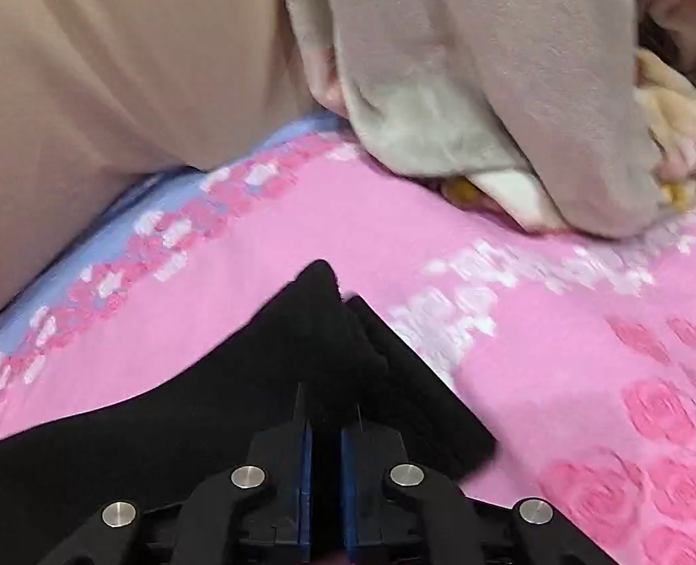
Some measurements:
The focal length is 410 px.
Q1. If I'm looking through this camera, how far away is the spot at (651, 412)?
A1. It's about 13 cm away.

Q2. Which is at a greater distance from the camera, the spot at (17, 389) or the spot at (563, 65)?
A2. Probably the spot at (17, 389).

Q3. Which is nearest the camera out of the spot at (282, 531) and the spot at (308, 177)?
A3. That's the spot at (282, 531).

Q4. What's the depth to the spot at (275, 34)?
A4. The spot at (275, 34) sits about 37 cm away.

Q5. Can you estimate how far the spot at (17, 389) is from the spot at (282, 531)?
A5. About 41 cm, straight-line.

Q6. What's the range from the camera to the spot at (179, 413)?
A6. That's 19 cm.

